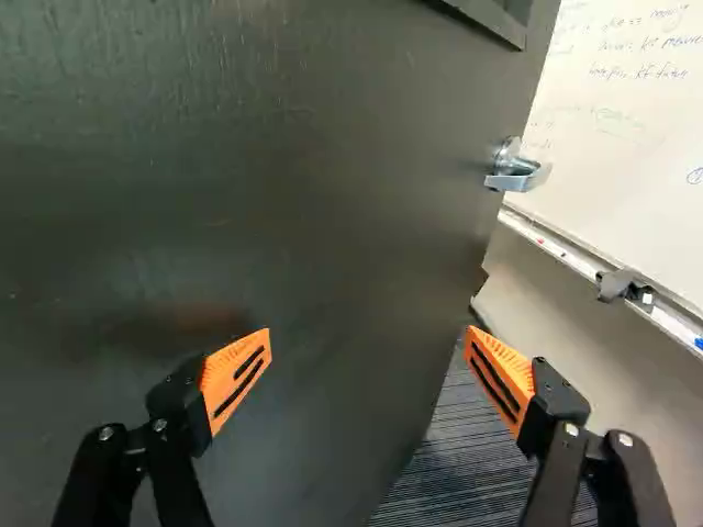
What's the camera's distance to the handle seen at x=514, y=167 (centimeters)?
Roughly 35.8 cm.
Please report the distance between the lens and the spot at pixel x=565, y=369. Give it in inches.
The depth is 40.7 in.
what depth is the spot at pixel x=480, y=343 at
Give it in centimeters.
16.2 cm from the camera.
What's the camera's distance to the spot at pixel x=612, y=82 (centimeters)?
Roughly 68.0 cm from the viewpoint.
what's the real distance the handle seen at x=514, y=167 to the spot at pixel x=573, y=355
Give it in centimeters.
Roughly 99.8 cm in a straight line.
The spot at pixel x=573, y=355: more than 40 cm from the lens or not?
Yes
